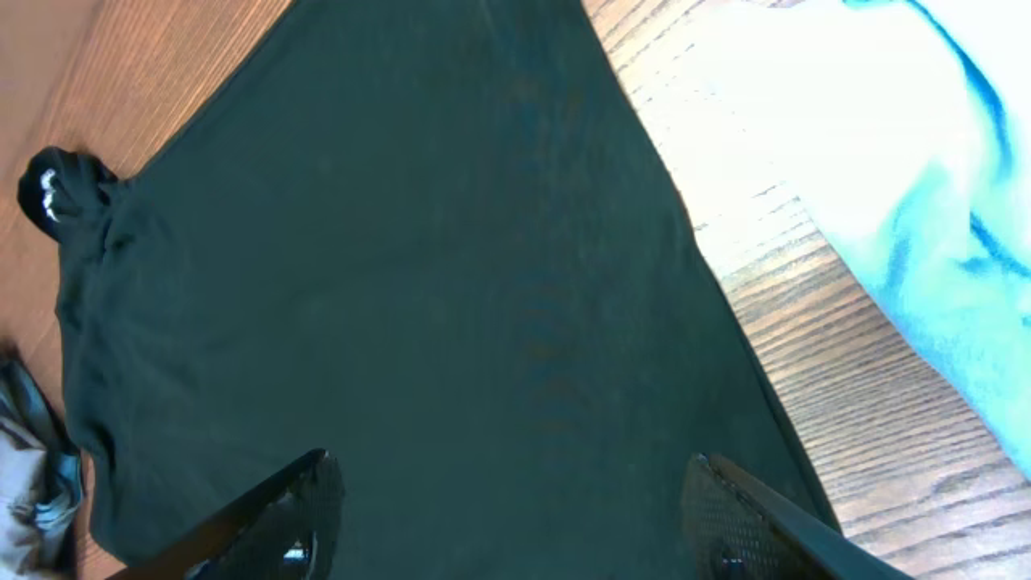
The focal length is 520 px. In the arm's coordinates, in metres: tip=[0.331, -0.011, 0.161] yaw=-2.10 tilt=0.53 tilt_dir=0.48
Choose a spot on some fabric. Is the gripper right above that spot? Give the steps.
Fabric: at (389, 279)
Going straight down, the gripper lands at: (673, 313)
Gap right in the picture ≈ -0.173 m
Gap up in the picture ≈ 0.004 m
Picture right, in the arm's axes = (cos(yaw), sin(yaw)) = (cos(-2.10), sin(-2.10)) = (-0.505, -0.863)
Picture up, in the arm's axes = (-sin(yaw), cos(yaw)) = (0.863, -0.505)
Move = gap right × picture right + gap up × picture up = -0.173 × (-0.505, -0.863) + 0.004 × (0.863, -0.505) = (0.091, 0.147) m
Goal = tip + move = (0.331, -0.011) + (0.091, 0.147) = (0.422, 0.136) m
Distance to move = √(0.091² + 0.147²) = 0.173 m
Lined up (within 0.02 m)? 0.173 ≥ 0.02, so no
